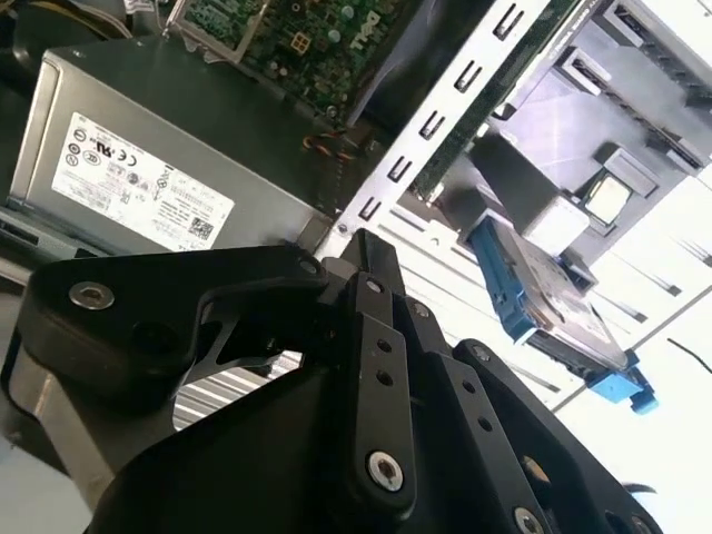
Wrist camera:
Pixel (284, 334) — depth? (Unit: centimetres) 10.8
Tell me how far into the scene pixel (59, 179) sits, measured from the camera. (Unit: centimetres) 20.7
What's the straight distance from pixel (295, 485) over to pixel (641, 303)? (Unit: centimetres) 47.2
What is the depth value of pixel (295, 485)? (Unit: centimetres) 6.2
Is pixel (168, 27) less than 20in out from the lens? yes
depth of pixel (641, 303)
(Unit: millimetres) 432
